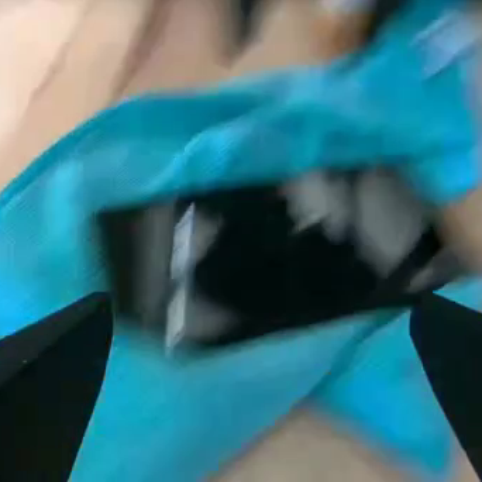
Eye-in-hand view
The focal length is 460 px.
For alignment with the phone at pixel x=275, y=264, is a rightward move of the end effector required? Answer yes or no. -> yes
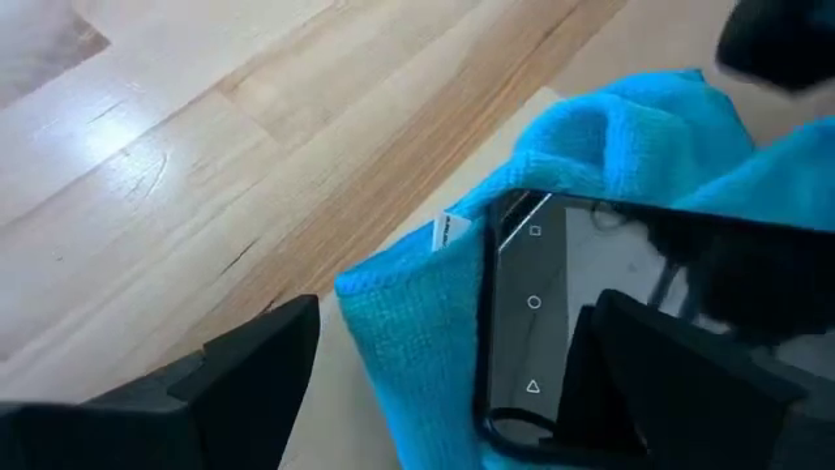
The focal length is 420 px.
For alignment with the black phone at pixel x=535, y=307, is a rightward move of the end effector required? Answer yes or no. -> yes
